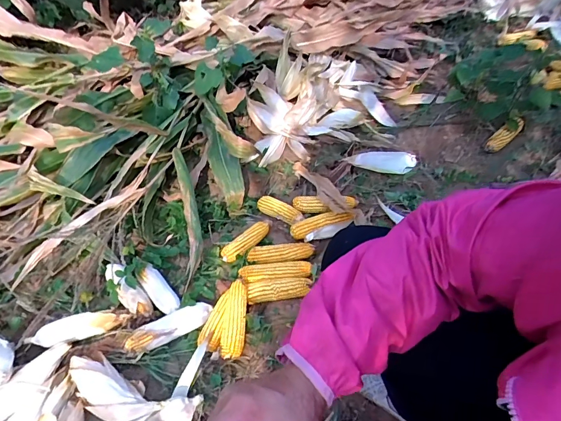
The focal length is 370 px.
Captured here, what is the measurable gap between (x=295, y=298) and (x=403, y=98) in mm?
986

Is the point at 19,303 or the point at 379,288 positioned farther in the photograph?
the point at 19,303

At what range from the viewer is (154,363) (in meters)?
0.83

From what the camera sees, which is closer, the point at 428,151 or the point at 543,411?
the point at 543,411

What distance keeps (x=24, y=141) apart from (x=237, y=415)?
1.27m

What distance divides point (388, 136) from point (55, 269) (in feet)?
3.73

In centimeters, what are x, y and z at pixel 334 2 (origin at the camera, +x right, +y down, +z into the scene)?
(25.4, -98.0, 174.9)

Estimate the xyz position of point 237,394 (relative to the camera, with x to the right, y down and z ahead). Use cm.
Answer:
(-3.4, 14.8, 29.9)

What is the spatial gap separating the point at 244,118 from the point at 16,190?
78.9cm

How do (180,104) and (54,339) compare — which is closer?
(54,339)

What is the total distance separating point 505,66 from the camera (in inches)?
47.35

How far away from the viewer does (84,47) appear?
4.447 ft

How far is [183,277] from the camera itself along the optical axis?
3.237ft

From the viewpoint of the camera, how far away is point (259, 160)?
128.8 centimetres

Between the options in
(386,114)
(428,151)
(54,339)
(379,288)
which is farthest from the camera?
(386,114)

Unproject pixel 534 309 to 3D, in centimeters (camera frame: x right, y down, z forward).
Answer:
(17.5, 6.9, 25.7)

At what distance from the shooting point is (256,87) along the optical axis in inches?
51.85

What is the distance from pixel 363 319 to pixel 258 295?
56.4 centimetres

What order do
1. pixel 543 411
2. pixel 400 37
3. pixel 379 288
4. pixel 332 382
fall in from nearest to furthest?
pixel 543 411
pixel 332 382
pixel 379 288
pixel 400 37

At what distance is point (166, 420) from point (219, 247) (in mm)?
454

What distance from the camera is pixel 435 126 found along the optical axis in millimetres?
1316

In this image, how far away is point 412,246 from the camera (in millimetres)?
365

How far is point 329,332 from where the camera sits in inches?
13.32
